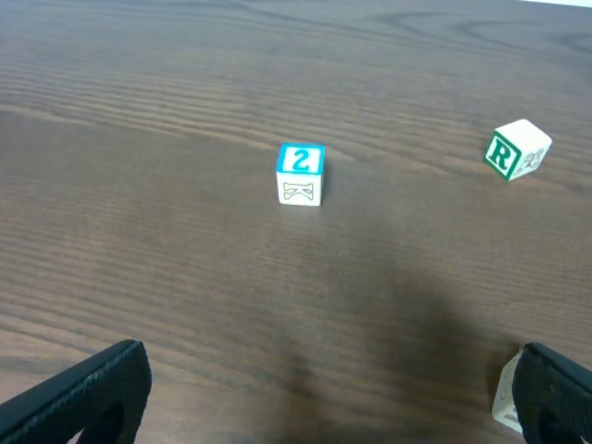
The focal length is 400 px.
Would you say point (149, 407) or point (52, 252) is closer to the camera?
point (149, 407)

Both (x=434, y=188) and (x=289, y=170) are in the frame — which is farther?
(x=434, y=188)

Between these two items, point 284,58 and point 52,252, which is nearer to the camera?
point 52,252

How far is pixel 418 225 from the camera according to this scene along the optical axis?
0.27 meters

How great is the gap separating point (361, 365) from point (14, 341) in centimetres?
18.7

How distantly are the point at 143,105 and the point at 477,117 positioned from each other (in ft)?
0.96

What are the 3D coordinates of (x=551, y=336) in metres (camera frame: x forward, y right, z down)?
(0.213, 0.144, 0.064)

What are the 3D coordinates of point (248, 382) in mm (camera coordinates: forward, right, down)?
(206, -24, 82)

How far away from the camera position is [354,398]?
19.9 centimetres

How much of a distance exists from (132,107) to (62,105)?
0.06 metres

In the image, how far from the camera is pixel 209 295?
0.783 feet

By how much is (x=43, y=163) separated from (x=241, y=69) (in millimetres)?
188

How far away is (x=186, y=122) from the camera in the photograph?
1.119 feet

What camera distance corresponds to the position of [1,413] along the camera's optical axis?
0.06m

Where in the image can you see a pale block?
(507,395)

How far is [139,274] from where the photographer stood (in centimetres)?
25.0

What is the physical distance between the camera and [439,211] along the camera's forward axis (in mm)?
273

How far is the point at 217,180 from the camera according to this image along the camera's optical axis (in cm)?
29.8
